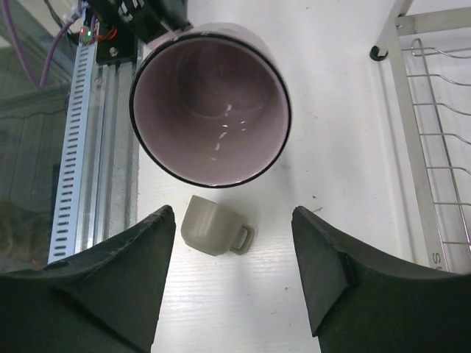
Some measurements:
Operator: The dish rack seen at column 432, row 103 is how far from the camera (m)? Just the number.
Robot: 0.363
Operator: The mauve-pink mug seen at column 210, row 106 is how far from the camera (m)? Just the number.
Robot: 0.213
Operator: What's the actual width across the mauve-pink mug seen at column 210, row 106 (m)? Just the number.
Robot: 0.087
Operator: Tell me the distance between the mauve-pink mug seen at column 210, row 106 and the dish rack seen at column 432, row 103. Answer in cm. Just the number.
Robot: 31.3
